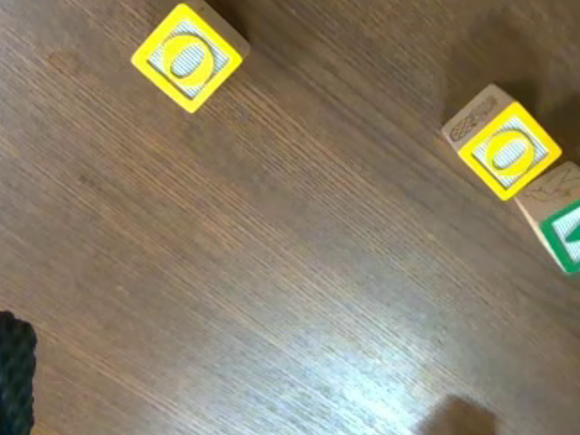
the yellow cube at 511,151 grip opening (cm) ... 3.9
